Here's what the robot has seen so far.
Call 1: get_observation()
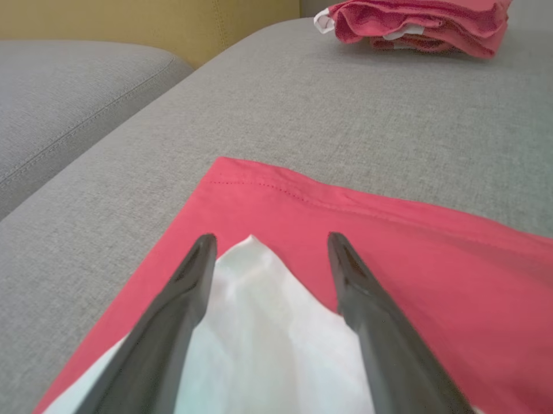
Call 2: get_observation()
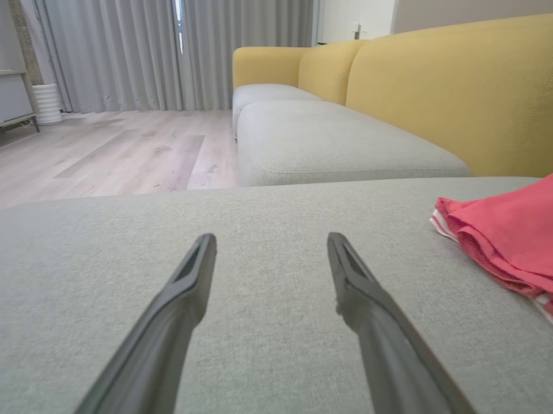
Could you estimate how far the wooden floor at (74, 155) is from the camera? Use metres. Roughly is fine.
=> approximately 1.78 metres
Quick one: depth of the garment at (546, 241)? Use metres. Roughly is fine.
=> approximately 0.23 metres
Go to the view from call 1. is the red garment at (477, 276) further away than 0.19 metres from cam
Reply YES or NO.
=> NO
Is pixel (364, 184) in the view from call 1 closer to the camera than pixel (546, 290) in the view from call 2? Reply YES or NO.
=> YES
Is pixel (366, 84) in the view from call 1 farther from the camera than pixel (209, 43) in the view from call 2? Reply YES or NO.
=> NO
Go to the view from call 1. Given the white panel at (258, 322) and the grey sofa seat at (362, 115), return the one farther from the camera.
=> the grey sofa seat
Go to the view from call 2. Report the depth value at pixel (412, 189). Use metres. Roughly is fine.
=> approximately 0.42 metres
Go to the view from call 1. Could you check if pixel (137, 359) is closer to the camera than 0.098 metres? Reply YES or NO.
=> YES
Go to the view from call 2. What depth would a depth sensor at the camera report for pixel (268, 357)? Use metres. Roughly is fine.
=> approximately 0.17 metres
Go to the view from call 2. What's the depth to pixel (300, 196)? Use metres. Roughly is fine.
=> approximately 0.39 metres
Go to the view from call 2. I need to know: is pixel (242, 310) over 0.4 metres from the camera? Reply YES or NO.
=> NO
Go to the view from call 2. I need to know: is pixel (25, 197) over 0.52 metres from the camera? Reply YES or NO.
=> YES
